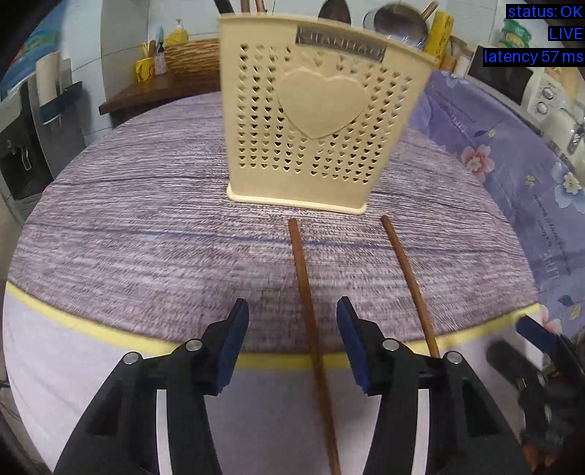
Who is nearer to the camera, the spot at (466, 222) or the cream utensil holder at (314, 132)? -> The cream utensil holder at (314, 132)
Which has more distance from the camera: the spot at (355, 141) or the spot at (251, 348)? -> The spot at (355, 141)
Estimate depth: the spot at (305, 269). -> 15.9 centimetres
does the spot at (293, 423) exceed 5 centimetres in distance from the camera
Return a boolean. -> True
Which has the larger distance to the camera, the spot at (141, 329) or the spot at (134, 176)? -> The spot at (134, 176)
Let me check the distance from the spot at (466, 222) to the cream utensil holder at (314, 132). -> 24.0 centimetres
